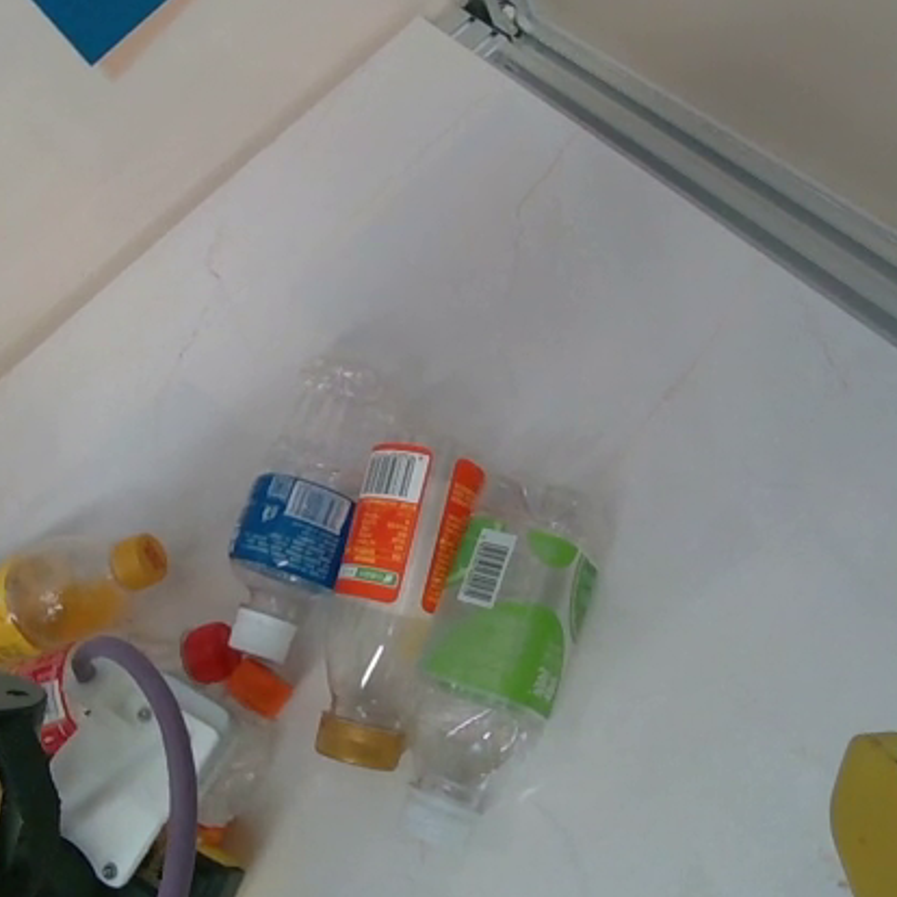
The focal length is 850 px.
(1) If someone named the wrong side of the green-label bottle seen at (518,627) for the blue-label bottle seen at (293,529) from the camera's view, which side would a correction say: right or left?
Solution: Left
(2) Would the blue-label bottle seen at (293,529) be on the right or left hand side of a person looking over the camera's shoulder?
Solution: Left
